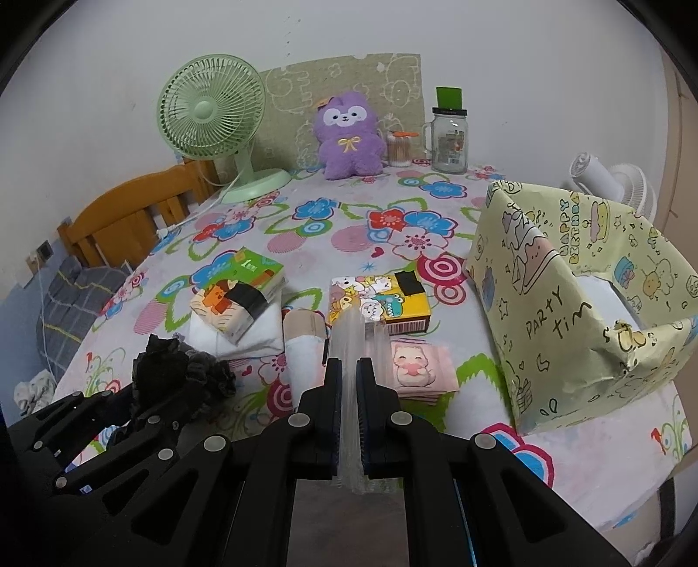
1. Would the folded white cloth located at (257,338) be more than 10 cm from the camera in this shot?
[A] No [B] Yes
[B] Yes
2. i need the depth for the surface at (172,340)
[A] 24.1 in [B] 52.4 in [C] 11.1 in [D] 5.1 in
[D] 5.1 in
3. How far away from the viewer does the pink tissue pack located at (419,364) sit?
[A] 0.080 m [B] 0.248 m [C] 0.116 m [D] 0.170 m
[D] 0.170 m
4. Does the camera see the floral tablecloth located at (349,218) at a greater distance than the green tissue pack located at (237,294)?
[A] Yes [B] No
[A] Yes
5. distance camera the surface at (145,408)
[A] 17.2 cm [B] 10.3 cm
[B] 10.3 cm
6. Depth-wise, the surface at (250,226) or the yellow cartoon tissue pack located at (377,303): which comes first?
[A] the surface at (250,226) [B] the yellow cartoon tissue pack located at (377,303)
[B] the yellow cartoon tissue pack located at (377,303)
